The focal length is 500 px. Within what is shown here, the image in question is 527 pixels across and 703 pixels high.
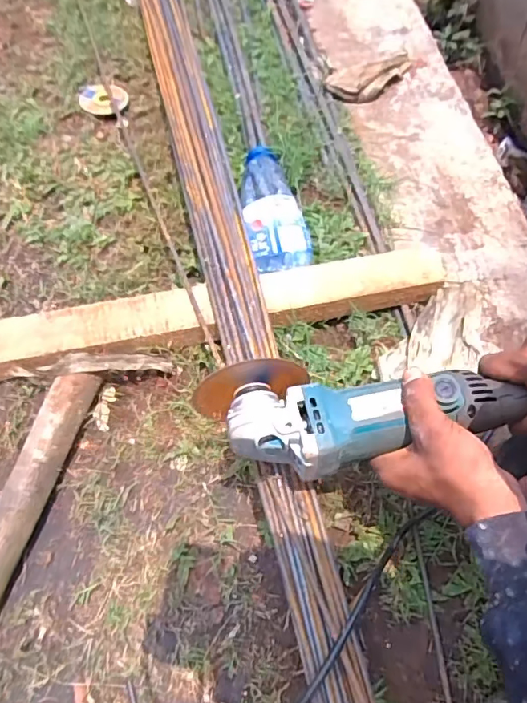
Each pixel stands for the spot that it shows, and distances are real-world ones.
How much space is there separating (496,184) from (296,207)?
0.290 metres

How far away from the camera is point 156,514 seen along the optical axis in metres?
0.482

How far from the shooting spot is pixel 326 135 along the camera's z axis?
0.741m

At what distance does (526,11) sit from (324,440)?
5.331ft

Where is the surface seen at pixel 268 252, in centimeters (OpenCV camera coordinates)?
(0.9, -11.1, 60.6)

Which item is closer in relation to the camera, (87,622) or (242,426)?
(242,426)

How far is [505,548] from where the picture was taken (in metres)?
0.305

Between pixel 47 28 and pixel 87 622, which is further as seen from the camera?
pixel 47 28

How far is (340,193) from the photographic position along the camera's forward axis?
0.690 m

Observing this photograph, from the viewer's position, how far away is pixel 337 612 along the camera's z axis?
1.223 ft

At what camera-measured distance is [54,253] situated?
2.112 feet

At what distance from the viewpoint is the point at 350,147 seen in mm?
742

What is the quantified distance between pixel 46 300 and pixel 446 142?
583mm

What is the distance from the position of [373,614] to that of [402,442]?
0.179m

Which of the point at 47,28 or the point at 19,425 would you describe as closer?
the point at 19,425

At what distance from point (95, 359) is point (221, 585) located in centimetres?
25.6

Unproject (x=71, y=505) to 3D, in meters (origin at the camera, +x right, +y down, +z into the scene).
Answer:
(-0.181, 0.151, 0.482)

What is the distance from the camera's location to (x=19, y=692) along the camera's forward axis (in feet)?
1.332

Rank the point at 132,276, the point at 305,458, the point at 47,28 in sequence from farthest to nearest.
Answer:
the point at 47,28 > the point at 132,276 > the point at 305,458

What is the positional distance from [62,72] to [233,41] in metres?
0.260

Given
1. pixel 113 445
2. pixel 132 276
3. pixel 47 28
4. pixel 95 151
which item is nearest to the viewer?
pixel 113 445

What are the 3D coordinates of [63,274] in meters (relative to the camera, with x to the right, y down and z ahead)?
(-0.232, -0.085, 0.628)

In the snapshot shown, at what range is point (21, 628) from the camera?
0.430m
